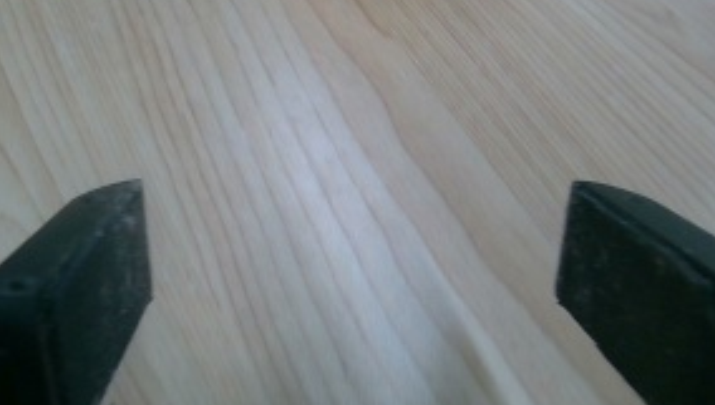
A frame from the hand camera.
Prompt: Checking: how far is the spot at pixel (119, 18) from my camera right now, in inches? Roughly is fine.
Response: Roughly 7 in from the viewpoint.

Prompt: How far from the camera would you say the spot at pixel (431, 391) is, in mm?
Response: About 129 mm.

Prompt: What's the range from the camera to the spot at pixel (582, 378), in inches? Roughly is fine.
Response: Depth: 5 in.

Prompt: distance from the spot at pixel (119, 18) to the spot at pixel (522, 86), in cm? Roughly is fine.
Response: It's about 13 cm.

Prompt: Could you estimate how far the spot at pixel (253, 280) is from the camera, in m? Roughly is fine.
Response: That's 0.14 m.

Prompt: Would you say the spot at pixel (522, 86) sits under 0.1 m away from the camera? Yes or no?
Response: No.

